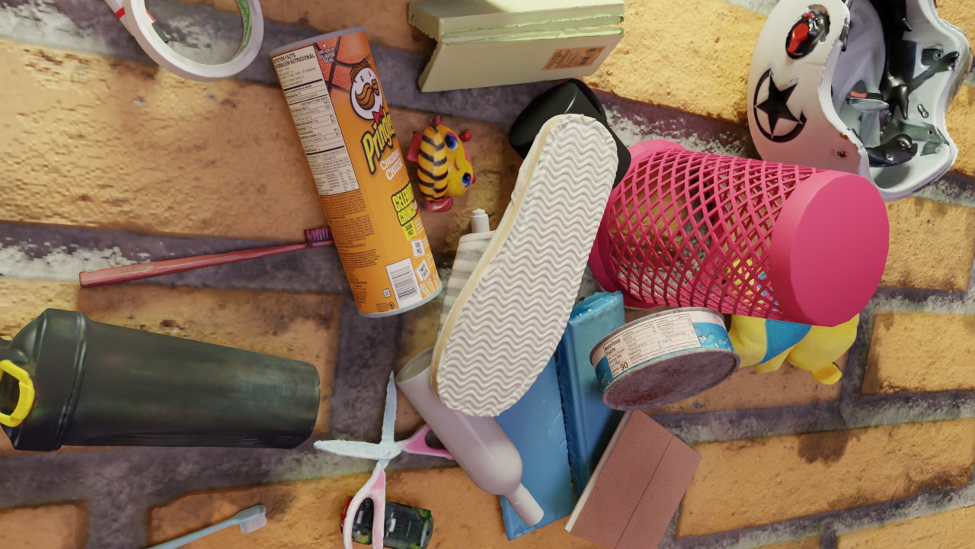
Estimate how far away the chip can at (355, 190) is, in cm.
55.9
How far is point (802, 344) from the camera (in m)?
0.80
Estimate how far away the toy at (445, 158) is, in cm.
59.4
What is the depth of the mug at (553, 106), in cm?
65.6
